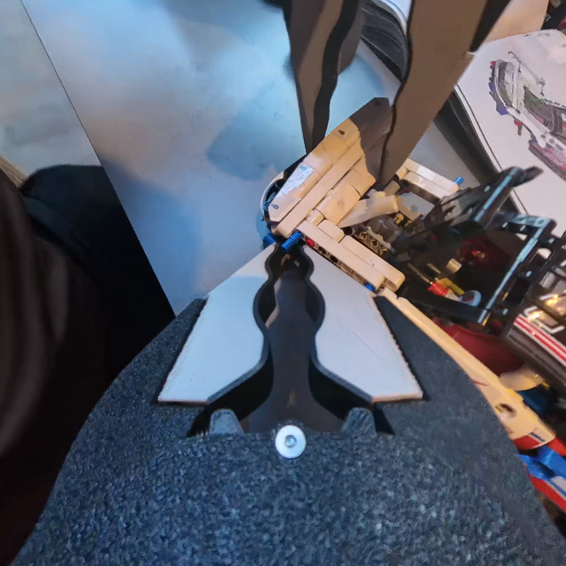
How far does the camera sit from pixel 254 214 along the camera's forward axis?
0.196m

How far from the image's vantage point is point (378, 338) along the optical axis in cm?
7.9

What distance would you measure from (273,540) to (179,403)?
1.36 inches

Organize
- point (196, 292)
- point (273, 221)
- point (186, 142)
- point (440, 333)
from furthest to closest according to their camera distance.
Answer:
point (186, 142) → point (196, 292) → point (273, 221) → point (440, 333)

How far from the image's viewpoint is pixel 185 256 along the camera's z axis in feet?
0.602

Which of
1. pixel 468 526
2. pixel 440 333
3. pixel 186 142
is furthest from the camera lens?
pixel 186 142

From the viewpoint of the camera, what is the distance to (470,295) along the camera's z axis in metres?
0.119

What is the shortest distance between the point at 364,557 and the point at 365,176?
15.0 cm

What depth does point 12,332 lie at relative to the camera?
0.163m

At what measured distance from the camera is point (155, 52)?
0.794 ft

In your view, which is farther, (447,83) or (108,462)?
(447,83)

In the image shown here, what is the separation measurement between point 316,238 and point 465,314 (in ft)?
0.252

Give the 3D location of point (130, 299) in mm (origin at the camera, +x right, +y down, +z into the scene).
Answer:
(-154, 16, 273)

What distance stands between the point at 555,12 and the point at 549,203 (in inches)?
10.21

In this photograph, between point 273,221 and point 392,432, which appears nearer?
point 392,432

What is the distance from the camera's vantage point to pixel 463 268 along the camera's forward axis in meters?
0.141

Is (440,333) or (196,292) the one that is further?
(196,292)

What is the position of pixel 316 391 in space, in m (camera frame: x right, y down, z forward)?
(0.010, 0.031, 0.077)

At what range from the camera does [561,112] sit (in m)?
0.231

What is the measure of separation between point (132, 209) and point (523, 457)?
0.867 feet

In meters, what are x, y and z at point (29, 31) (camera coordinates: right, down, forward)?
(-1.157, -1.154, 1.207)

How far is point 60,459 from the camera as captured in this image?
7.03 inches

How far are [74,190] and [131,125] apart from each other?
5.91 inches
